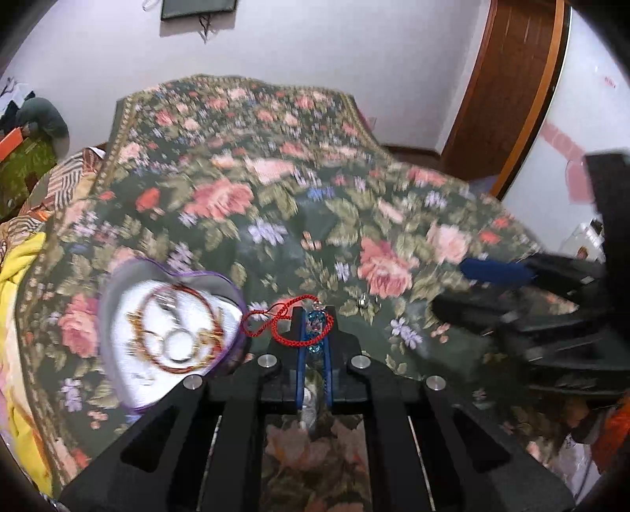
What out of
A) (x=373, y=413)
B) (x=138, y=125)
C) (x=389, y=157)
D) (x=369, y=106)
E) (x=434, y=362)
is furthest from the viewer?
(x=369, y=106)

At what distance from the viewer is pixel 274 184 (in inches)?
8.95

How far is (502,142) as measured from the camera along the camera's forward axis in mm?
1287

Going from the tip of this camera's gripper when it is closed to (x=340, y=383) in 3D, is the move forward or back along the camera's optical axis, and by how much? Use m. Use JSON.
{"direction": "back", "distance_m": 0.058}

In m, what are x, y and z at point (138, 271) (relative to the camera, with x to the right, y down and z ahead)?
(-0.119, 0.012, 0.130)

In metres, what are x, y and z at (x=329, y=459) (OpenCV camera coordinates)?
(0.008, 0.119, 0.102)

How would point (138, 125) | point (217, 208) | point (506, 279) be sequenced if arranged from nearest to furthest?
point (506, 279), point (217, 208), point (138, 125)

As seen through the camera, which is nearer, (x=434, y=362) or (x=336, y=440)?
(x=336, y=440)

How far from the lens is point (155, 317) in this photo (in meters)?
0.122

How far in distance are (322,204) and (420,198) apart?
0.117 m

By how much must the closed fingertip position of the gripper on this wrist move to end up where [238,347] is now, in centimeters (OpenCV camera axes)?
(-4.6, 2.1, 0.1)

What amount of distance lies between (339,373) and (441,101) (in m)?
2.332

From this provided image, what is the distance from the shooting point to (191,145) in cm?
43.4

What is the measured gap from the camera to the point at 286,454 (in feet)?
0.337

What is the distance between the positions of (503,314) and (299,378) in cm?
9.8

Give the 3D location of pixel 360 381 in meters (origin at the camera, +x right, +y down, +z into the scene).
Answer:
(0.015, 0.043, 0.072)

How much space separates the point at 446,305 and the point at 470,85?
2.286 metres

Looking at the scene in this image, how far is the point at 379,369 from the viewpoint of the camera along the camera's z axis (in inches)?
2.91

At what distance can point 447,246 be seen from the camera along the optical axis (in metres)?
0.200

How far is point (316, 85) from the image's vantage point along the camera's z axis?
127.9 cm

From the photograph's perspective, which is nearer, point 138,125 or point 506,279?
point 506,279

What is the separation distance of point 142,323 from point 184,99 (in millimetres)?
626

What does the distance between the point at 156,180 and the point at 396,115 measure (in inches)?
76.27

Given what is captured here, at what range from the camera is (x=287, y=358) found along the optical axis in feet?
0.274

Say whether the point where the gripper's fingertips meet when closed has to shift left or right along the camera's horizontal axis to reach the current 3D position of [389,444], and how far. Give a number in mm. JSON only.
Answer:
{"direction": "right", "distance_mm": 19}

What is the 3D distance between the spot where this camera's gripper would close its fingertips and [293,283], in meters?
0.054

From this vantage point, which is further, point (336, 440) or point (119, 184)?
point (119, 184)
